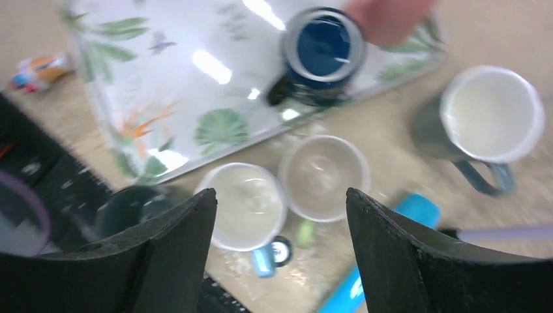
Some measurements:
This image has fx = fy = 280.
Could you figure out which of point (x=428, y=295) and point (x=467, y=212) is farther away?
point (x=467, y=212)
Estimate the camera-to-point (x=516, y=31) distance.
35.2 cm
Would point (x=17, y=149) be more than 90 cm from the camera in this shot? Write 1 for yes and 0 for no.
0
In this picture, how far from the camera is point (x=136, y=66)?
37.9 cm
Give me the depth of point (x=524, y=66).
35.0 cm
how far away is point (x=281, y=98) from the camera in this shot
34.0 cm
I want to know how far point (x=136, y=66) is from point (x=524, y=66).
50.0 cm
